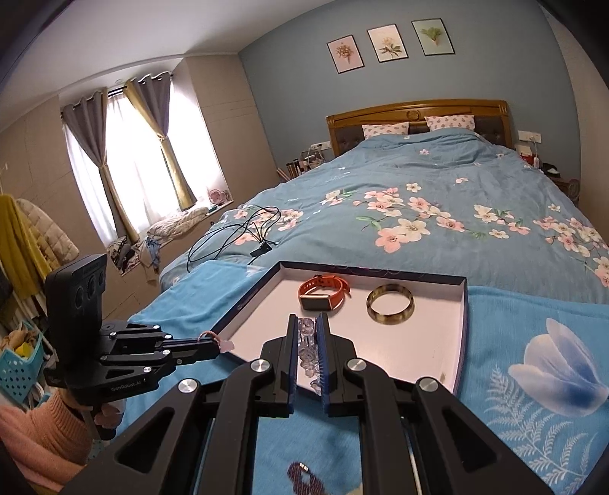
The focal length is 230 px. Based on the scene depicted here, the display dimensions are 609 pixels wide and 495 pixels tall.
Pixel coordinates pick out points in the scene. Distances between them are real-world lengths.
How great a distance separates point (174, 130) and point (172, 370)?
9.164 feet

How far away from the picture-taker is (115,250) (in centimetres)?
156.0

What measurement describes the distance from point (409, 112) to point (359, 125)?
1.696 feet

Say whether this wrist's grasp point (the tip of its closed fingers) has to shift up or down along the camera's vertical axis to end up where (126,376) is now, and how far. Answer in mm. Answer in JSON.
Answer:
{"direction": "down", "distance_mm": 45}

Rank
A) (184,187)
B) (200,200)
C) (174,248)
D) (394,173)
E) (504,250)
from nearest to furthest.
(504,250) < (394,173) < (174,248) < (184,187) < (200,200)

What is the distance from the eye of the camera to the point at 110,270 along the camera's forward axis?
1473mm

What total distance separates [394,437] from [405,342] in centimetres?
20.9

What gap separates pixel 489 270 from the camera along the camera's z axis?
14.03 inches

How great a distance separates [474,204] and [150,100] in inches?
116.79

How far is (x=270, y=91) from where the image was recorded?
88.35 inches

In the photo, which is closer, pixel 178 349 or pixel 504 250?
pixel 178 349

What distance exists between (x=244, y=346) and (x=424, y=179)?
36.93 inches

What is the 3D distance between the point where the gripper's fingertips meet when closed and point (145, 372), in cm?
12.8

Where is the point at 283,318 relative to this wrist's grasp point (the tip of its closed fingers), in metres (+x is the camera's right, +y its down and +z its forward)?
(-0.033, 0.041, 0.193)

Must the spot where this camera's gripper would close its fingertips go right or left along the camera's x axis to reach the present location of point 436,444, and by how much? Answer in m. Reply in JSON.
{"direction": "right", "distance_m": 0.034}

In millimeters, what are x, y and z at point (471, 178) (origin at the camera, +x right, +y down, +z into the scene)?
(754, -387, 815)

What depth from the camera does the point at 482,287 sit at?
9.38 inches

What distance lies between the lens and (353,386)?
7.3 centimetres

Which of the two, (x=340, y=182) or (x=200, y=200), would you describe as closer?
(x=340, y=182)

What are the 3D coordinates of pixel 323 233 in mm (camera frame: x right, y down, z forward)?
(47, -80, 615)

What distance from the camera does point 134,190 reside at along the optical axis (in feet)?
6.11

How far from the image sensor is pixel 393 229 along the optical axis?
1.781ft

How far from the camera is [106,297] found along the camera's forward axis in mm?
1448

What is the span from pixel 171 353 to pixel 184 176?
2633 mm

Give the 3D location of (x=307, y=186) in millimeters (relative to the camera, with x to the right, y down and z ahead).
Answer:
(9, -436, 1263)

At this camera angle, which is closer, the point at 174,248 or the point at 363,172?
the point at 363,172

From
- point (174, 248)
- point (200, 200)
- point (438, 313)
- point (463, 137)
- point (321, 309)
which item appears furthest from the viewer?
point (200, 200)
